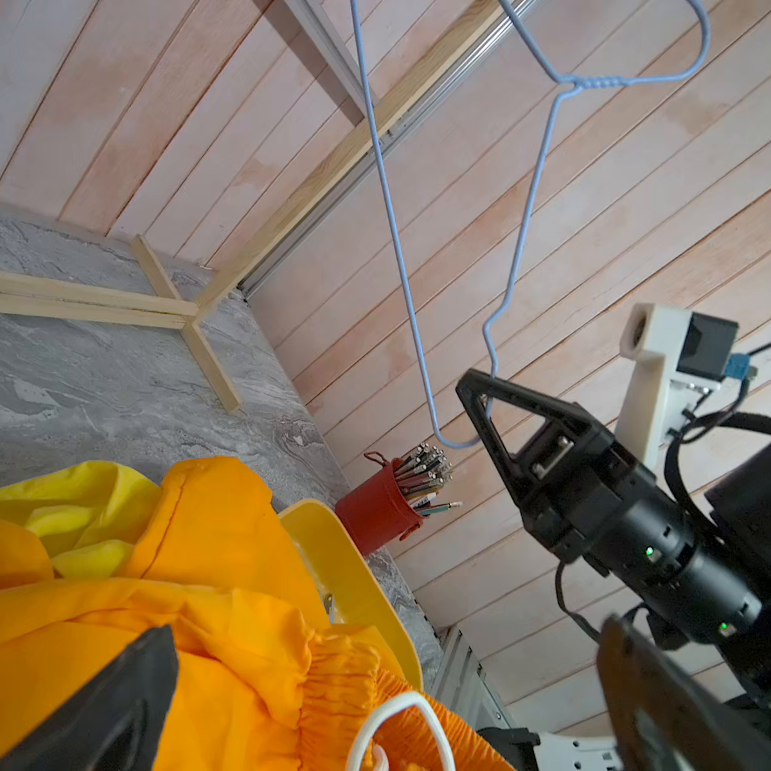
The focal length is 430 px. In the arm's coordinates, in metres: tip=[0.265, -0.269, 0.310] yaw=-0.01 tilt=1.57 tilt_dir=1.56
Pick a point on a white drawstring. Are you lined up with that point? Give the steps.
White drawstring: pixel (410, 700)
Where the gripper would land if lowered vertically: below the picture
Gap right in the picture ≈ 0.094 m
Gap up in the picture ≈ 0.054 m
Picture right, in the arm's axes = (cos(yaw), sin(yaw)) = (cos(-0.01), sin(-0.01)) = (1.000, -0.010)
Picture up, in the arm's axes = (-sin(yaw), cos(yaw)) = (0.010, 1.000)
Move = gap right * picture right + gap up * picture up = 0.094 * (1.000, -0.010) + 0.054 * (0.010, 1.000) = (0.095, 0.053) m
Target = tip + move = (0.265, -0.269) + (0.095, 0.053) = (0.360, -0.216) m
Length of the move = sqrt(0.095^2 + 0.053^2) = 0.109 m
Lined up (within 0.02 m)? 0.109 >= 0.02, so no
